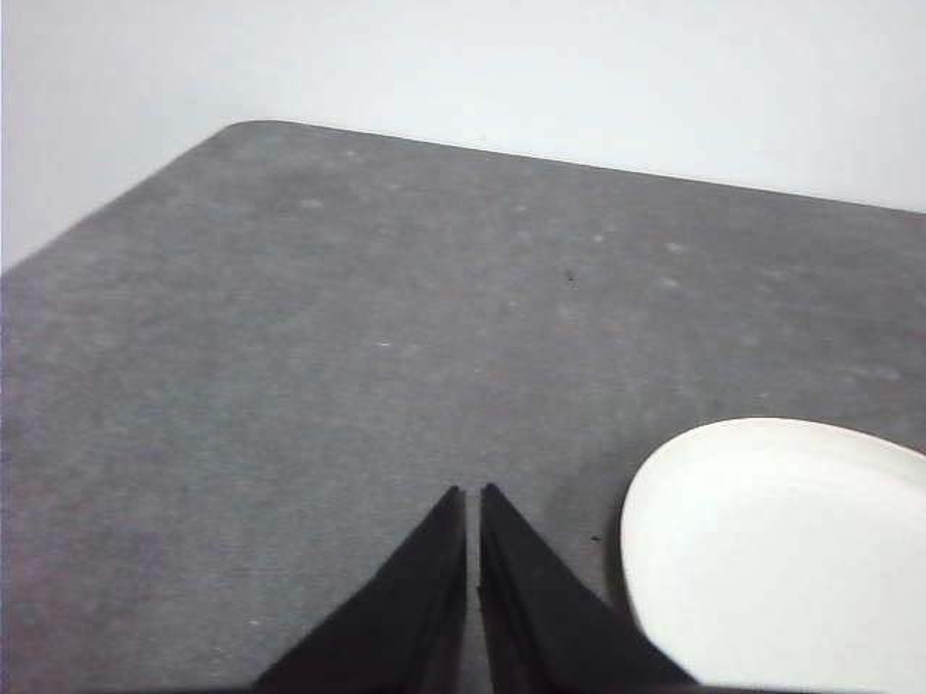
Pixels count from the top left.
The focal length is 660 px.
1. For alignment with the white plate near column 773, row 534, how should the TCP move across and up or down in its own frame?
right by 5.2 in, down by 4.3 in
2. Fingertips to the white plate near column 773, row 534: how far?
roughly 8.6 in
